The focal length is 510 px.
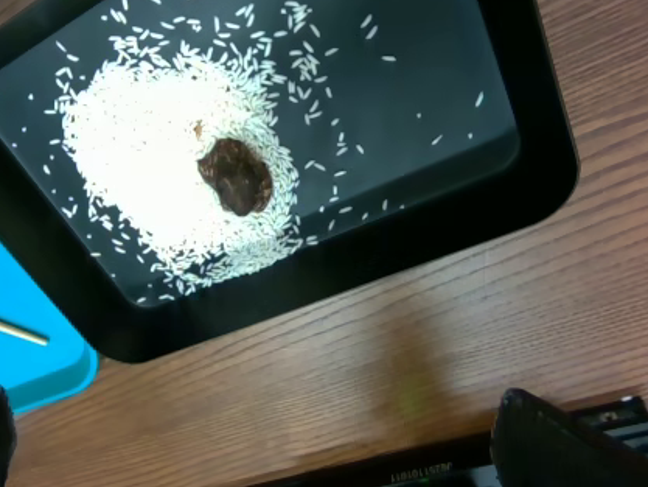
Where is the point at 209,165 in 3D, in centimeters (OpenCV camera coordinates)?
(-6.0, -4.0, 25.6)

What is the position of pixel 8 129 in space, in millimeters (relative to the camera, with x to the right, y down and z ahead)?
(-172, -62, 252)

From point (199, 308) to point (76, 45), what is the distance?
163 millimetres

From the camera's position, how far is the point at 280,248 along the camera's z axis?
29.5 centimetres

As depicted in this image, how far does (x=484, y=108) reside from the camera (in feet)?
0.837

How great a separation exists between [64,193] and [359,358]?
214 millimetres

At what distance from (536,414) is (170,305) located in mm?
262

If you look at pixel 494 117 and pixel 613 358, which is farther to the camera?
pixel 613 358

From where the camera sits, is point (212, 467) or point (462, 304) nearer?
point (462, 304)

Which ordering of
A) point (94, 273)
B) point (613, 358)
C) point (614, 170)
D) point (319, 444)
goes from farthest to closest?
point (319, 444) > point (613, 358) > point (94, 273) > point (614, 170)

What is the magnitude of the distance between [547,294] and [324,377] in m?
0.149

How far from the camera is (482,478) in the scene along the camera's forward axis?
1.291 ft

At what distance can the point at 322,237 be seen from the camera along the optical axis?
291 millimetres

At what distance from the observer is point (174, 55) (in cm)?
23.4

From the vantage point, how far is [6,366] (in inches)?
13.63

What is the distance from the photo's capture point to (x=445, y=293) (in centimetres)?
31.5

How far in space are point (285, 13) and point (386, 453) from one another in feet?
0.994

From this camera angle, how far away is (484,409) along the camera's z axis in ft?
1.213

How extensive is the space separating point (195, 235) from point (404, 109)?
13.4 cm

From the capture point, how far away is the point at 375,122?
0.257 metres

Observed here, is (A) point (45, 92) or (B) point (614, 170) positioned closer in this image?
(A) point (45, 92)

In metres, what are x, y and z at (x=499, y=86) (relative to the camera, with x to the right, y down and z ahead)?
(0.082, -0.074, 0.250)

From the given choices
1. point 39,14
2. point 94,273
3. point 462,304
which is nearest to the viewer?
point 39,14
